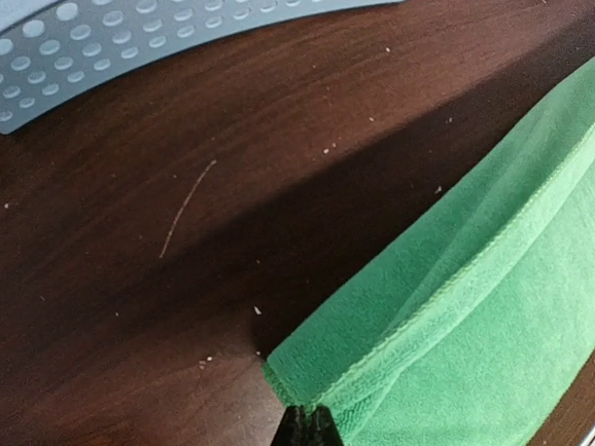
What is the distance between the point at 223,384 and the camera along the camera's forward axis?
0.16 metres

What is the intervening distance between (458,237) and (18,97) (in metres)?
0.24

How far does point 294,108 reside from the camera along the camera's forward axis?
0.587 feet

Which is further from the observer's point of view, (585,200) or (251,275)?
(585,200)

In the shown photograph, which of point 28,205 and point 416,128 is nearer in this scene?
point 28,205

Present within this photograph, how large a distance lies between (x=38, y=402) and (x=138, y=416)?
62mm

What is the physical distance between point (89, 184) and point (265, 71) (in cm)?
11.1

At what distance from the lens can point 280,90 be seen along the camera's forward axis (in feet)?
0.59

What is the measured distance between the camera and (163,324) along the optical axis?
0.512ft

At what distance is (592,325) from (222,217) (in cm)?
30.0

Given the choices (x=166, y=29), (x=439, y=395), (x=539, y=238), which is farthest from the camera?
(x=539, y=238)

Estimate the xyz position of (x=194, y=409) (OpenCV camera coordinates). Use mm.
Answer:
(-53, 95, 154)

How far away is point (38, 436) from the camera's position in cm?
13.4

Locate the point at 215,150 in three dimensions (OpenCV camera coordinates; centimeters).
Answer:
(-4.1, -3.7, 16.9)

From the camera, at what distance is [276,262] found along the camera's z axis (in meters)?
0.17

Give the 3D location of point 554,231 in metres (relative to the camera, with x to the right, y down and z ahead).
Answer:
(0.187, 0.004, 0.205)

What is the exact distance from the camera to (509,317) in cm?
19.0

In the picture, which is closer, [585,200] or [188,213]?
[188,213]

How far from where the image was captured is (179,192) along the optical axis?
0.16 meters

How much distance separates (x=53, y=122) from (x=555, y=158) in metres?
0.33

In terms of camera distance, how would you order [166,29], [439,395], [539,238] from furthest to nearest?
[539,238] → [439,395] → [166,29]

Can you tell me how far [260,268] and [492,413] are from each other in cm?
18.3

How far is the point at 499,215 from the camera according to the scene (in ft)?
0.60
